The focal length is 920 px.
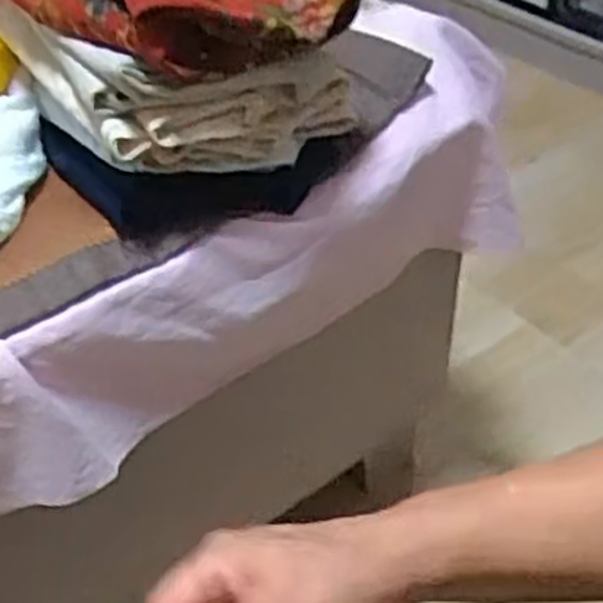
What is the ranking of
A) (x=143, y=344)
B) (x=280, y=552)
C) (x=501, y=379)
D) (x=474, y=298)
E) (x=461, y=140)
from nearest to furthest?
1. (x=280, y=552)
2. (x=143, y=344)
3. (x=461, y=140)
4. (x=501, y=379)
5. (x=474, y=298)

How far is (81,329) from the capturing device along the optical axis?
604 mm

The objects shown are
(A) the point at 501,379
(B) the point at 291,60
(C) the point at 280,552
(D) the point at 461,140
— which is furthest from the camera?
(A) the point at 501,379

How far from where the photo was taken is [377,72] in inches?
28.68

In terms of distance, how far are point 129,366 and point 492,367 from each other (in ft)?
2.175

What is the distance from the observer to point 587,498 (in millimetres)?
431

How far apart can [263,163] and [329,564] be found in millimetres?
326

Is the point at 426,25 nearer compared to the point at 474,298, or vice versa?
the point at 426,25

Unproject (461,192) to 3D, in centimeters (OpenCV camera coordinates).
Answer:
(13.0, -8.9, 76.7)

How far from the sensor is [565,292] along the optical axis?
1.380 metres

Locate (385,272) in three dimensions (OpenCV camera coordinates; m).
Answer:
(0.068, -0.024, 0.766)

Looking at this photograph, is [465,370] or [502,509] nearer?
[502,509]

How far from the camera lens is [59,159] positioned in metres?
0.709

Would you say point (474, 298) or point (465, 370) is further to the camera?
point (474, 298)

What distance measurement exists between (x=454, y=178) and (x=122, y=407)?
12.57 inches

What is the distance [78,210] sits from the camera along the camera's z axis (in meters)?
0.670

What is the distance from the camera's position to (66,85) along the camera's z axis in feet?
2.073

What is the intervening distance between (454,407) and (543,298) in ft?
0.964

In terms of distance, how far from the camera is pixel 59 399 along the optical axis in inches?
24.32

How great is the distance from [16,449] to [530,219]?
0.993 metres

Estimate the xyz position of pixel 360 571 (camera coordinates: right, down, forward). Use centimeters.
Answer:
(2.5, 11.6, 40.5)

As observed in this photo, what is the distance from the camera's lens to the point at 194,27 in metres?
0.539

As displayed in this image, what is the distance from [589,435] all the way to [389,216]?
22.87 inches
